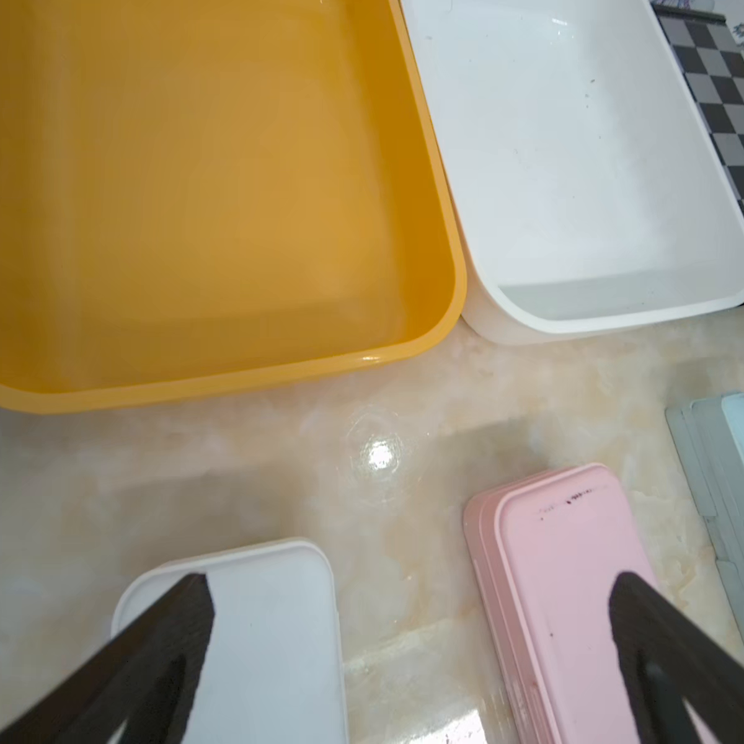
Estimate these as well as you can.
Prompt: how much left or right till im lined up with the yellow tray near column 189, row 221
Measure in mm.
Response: left: 149 millimeters

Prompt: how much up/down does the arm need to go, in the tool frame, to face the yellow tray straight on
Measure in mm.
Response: up: 42 millimeters

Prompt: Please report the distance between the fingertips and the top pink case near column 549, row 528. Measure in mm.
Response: 154 millimeters

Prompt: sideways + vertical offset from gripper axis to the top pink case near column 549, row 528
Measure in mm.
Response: right: 74 millimeters, down: 89 millimeters

